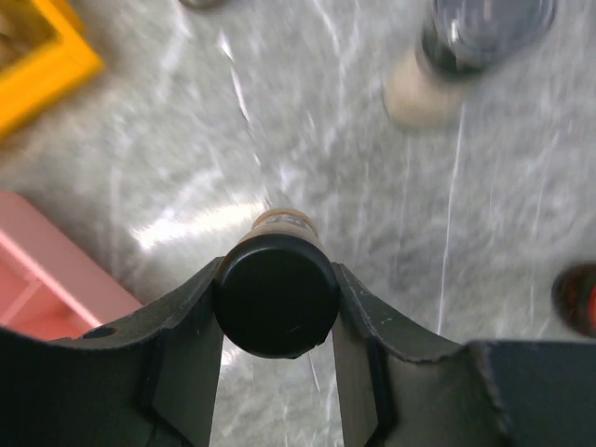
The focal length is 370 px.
distance from camera to the spot at (229, 58) (millimeters)?
Answer:
316
i need the depth for the spot at (39, 215)
Answer in millimeters.
Answer:
303
Kindly provide the distance between the black-capped spice jar at (277, 293) and the spot at (229, 58). Answer in millimeters.
Answer:
271
Report the depth value at the black-capped spice jar at (277, 293). Answer in millimeters.
Answer:
110
Which of the spot at (218, 139) or the spot at (466, 41) is the shorter distance from the camera?
Answer:
spot at (466, 41)
Need the farther of the spot at (389, 55) and the spot at (274, 254) from the camera.
Answer:
spot at (389, 55)
Distance from camera to the spot at (201, 206): does it exceed 100 mm? Return a boolean.
Answer:
true
